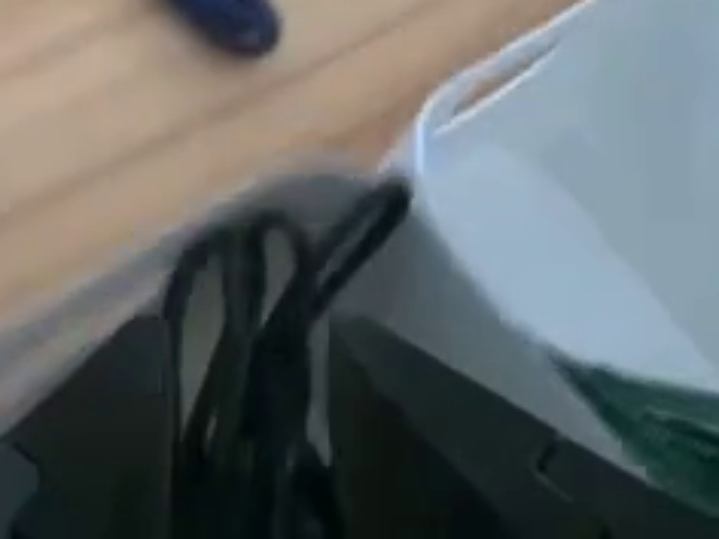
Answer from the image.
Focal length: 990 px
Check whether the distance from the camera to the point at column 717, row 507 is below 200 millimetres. no
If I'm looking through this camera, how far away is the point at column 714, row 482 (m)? approx. 0.294 metres
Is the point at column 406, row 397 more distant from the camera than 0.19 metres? no
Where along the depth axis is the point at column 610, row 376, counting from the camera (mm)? approx. 283 millimetres
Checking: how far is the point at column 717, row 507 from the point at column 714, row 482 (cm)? approx. 0.7 centimetres
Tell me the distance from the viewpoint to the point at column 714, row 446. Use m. approx. 0.293 metres
